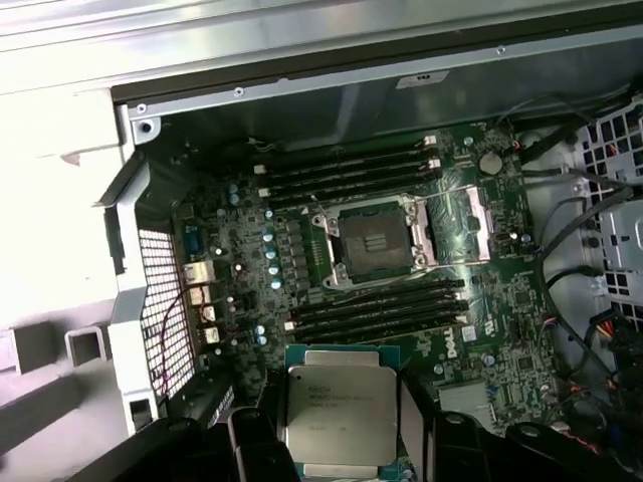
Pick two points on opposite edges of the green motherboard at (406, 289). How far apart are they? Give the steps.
True size ≈ 28.3 cm
Opposite edges: (216, 315), (534, 272)
Size in pixels = sqrt((534 - 216)^2 + (315 - 272)^2) = 321 px
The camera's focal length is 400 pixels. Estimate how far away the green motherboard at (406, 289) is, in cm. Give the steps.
Depth = focal length * true size / size in pixels = 400 * 28.3 / 321 = 35.3 cm
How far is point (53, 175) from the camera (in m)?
0.361
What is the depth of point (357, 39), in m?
0.381
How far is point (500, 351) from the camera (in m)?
0.353
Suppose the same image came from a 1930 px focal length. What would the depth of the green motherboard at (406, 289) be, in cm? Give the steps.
Depth = focal length * true size / size in pixels = 1930 * 28.3 / 321 = 170.2 cm
